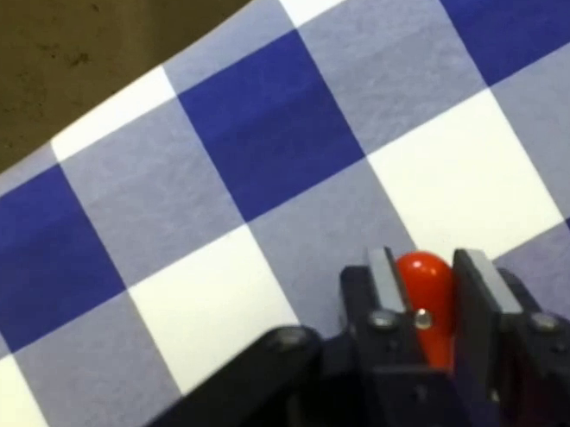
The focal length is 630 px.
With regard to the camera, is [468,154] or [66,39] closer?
[468,154]

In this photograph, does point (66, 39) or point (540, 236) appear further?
point (66, 39)

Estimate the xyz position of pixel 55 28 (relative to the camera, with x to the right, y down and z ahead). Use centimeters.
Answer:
(-35.9, -29.1, 100.9)

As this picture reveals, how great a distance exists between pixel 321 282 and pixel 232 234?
0.031 m

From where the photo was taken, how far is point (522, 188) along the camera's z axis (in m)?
0.184

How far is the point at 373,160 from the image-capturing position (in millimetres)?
188

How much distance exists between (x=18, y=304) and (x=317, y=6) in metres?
0.129

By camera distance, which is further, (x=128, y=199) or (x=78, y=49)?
(x=78, y=49)

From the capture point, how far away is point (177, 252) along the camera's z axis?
193mm

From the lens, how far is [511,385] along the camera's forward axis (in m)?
0.131

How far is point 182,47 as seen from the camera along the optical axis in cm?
98.8

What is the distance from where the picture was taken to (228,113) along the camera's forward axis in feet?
0.634

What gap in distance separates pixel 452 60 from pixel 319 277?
75 millimetres

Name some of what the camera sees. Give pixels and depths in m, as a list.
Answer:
- spoon [427, 291]: 0.164 m
- floor [12, 5]: 1.016 m

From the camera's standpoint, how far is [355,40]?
19.0 centimetres

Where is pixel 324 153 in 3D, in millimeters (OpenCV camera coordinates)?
(12, -18, 190)

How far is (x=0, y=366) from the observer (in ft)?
0.649

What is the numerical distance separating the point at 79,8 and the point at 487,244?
37.95 inches
